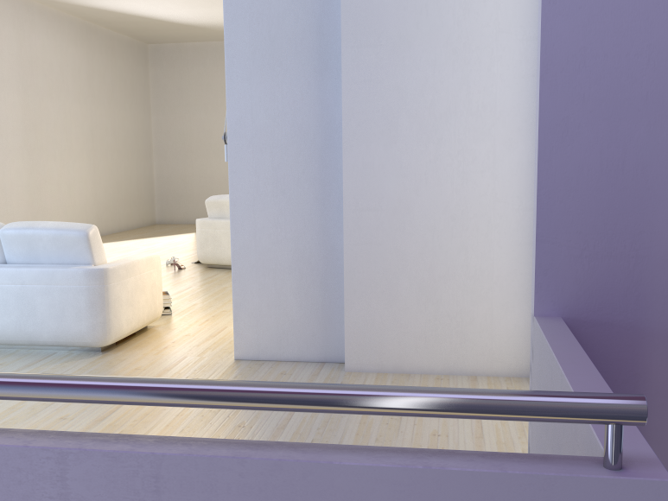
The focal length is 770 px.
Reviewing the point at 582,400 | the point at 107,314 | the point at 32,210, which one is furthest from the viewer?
the point at 32,210

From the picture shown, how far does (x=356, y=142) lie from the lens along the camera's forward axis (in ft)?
14.1

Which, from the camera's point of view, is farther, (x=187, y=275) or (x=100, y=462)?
(x=187, y=275)

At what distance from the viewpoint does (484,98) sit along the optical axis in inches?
164

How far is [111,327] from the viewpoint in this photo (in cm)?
493

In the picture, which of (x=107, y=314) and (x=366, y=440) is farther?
(x=107, y=314)

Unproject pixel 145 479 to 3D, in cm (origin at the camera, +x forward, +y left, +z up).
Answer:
(119, 30, -36)

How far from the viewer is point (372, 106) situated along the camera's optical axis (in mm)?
4269

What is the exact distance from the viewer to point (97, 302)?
4.87m

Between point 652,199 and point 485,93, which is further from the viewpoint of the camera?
point 485,93

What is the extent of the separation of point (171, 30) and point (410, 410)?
13649mm

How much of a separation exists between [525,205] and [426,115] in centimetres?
73

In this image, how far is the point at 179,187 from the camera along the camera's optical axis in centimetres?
1553

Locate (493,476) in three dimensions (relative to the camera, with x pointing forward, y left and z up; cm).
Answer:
(110, -23, -33)

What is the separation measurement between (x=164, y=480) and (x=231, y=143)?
3.59m

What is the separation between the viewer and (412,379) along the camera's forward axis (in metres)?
4.29

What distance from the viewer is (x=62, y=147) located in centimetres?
1190

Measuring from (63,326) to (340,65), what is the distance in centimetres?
241

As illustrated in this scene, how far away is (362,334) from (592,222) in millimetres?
2424

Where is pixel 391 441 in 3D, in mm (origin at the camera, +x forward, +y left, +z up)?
(3340, -253, -838)

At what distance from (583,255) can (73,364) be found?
3518 mm

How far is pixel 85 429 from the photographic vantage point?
3.53 meters

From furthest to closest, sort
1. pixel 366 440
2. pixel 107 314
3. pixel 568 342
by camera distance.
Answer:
pixel 107 314 → pixel 366 440 → pixel 568 342
